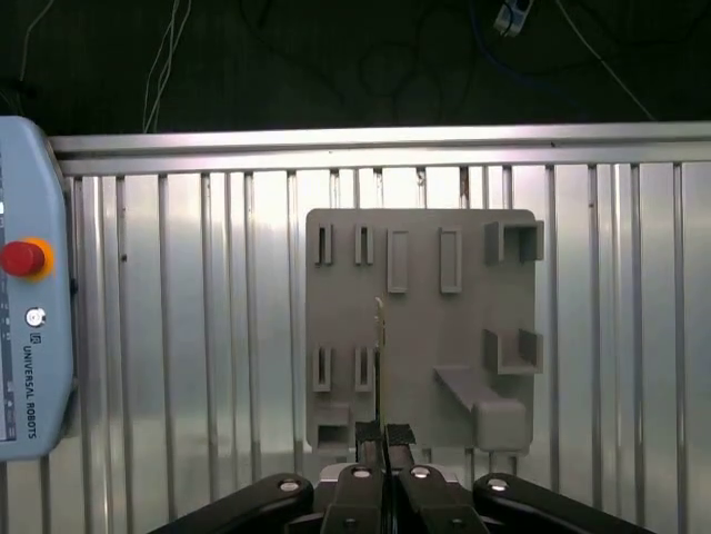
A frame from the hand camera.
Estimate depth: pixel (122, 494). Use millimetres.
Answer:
406 mm
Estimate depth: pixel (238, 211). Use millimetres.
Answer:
406 mm
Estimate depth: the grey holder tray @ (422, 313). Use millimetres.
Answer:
398 mm
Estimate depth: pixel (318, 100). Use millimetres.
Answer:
1228 mm
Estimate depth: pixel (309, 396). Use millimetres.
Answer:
400 mm
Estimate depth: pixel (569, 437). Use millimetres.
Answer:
406 mm
